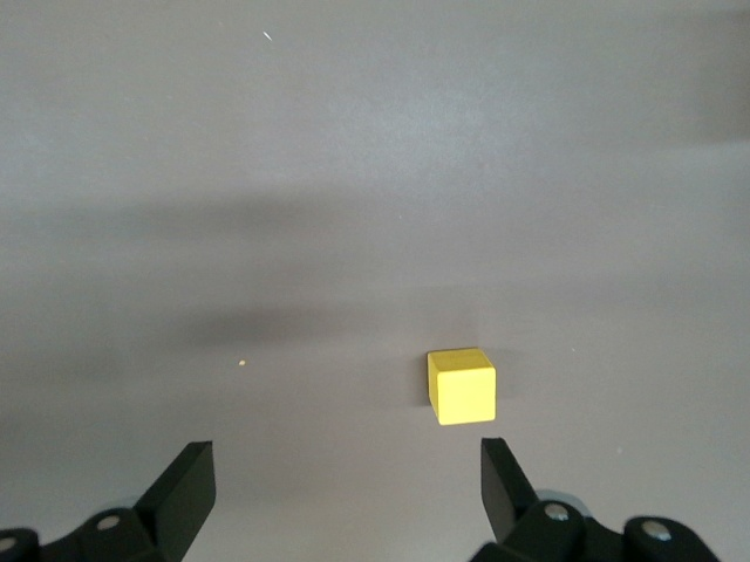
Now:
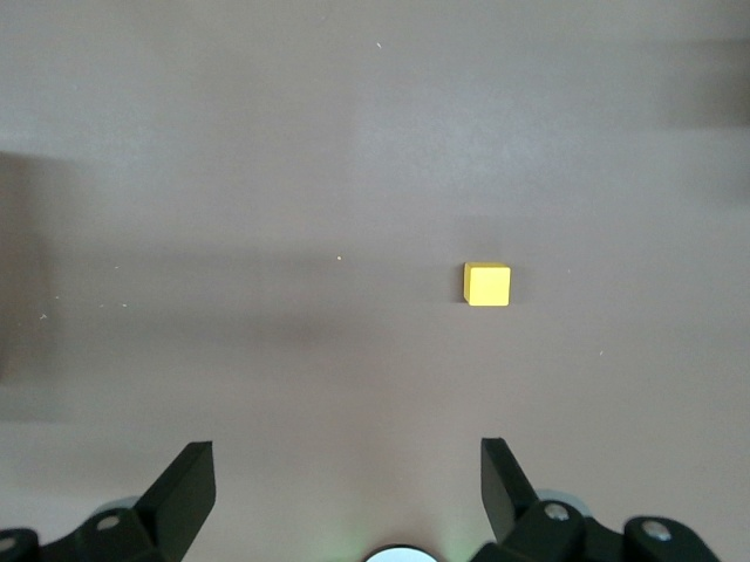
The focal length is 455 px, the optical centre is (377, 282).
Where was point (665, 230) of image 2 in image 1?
[699, 282]
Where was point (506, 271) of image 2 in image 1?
[489, 372]
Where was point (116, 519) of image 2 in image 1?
on the gripper
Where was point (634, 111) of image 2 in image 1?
[656, 121]
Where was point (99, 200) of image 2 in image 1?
out of view
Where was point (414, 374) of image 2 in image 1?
[369, 502]
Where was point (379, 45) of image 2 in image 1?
[268, 36]
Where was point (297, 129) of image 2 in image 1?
[153, 176]
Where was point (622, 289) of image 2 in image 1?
[645, 365]
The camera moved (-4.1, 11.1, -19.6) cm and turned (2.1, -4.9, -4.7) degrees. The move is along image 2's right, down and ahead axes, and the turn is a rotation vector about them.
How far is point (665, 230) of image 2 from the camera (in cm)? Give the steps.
In image 1: (699, 282)
Lens distortion: small
Corrected for the turn = (699, 282) rotated by (-2.1, 4.9, 4.7) degrees = (760, 329)
Parallax in y = 329 − 230 = 99 px
Pixels from centre = 329 − 282 = 47 px
Depth = (focal length × move down − pixels from centre × move ahead) ÷ parallax = (455 × 11.1 − 47 × (-19.6)) ÷ 99 = (5050.5 − (-921.2)) ÷ 99 = 5971.7 ÷ 99 = 60.3 cm
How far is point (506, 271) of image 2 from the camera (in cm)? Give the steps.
In image 1: (489, 372)
Lens distortion: small
Corrected for the turn = (489, 372) rotated by (-2.1, 4.9, 4.7) degrees = (524, 403)
Parallax in y = 403 − 271 = 132 px
Pixels from centre = 403 − 282 = 121 px
Depth = (focal length × move down − pixels from centre × move ahead) ÷ parallax = (455 × 11.1 − 121 × (-19.6)) ÷ 132 = (5050.5 − (-2371.6)) ÷ 132 = 7422.1 ÷ 132 = 56.2 cm
